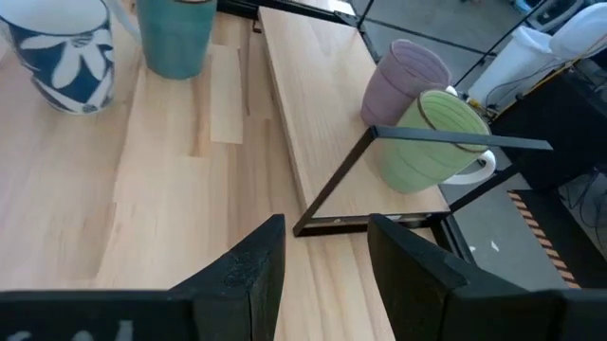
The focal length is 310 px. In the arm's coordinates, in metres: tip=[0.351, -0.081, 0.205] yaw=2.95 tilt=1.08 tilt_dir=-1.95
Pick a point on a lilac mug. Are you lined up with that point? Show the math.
Lilac mug: at (403, 77)
Spot straight below the gripper: below the image
Offset right in the image: about 0.133 m
Offset up in the image: about 0.253 m
Image right, in the arm's axes = (cos(yaw), sin(yaw)) = (cos(2.95), sin(2.95)) = (-0.982, 0.190)
Image up, in the arm's axes = (-sin(yaw), cos(yaw)) = (-0.190, -0.982)
Move = offset right * image right + offset up * image up = 0.133 * (-0.982, 0.190) + 0.253 * (-0.190, -0.982) = (-0.179, -0.223) m
Goal = tip + move = (0.351, -0.081) + (-0.179, -0.223) = (0.172, -0.304) m
Length of the move = sqrt((-0.179)^2 + (-0.223)^2) = 0.286 m
Lined up (within 0.02 m)? 0.286 >= 0.02, so no
